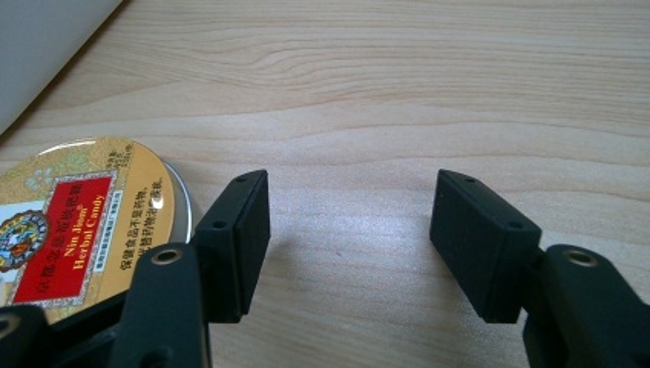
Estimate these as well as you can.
Query: Relative to the photo, should the round tin near (95, 206) be pushed down or up so it arrives at the red label?
Result: down
Query: Which horizontal direction must the round tin near (95, 206) itself travel to be centred in the picture?
Result: right
